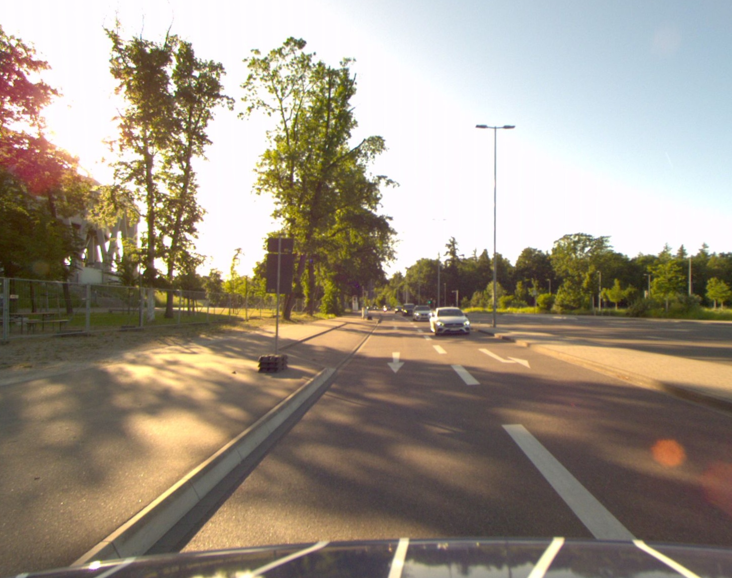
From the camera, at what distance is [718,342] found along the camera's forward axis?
15964 millimetres

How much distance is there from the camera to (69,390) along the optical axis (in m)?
8.56

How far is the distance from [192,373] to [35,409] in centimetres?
367

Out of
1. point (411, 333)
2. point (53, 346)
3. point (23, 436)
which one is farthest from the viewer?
point (411, 333)

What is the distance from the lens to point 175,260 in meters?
35.8

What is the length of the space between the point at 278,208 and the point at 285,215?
1246mm

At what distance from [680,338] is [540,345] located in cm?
762

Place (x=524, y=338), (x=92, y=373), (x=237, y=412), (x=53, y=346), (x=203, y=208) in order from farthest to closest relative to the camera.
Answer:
(x=203, y=208)
(x=524, y=338)
(x=53, y=346)
(x=92, y=373)
(x=237, y=412)

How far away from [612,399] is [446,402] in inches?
110

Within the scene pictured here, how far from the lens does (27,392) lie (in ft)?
27.4

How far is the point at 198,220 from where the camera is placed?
116 ft

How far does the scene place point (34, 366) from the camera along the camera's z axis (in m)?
11.2

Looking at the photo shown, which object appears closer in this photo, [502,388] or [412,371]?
[502,388]

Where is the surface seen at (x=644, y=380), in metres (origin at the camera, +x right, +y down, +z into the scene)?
(5.26, 1.72, 8.06)

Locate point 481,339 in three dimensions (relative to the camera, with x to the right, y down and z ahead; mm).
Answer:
(5318, 2301, 20226)

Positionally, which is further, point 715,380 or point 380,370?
point 380,370

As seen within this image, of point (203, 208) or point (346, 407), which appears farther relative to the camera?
point (203, 208)

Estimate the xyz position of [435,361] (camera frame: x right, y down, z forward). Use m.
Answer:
(2.18, 2.19, 13.60)

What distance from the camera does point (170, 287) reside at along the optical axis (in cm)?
2933

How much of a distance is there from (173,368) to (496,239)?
817 inches

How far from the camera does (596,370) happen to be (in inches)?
380

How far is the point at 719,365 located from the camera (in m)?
10.5

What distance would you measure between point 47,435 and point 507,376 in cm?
819
